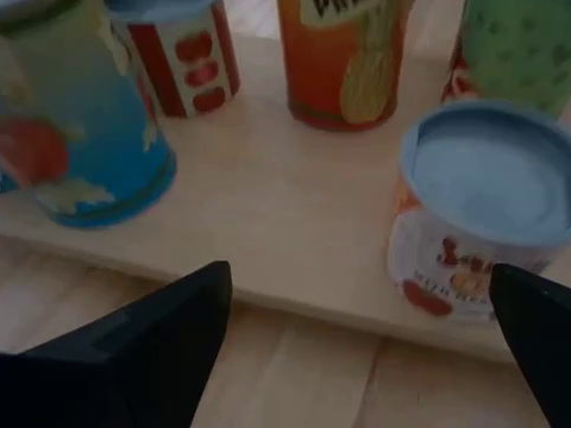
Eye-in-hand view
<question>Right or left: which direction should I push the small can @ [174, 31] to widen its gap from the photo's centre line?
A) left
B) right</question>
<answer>A</answer>
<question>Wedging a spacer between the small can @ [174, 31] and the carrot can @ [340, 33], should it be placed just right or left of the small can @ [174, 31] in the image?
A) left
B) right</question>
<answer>B</answer>
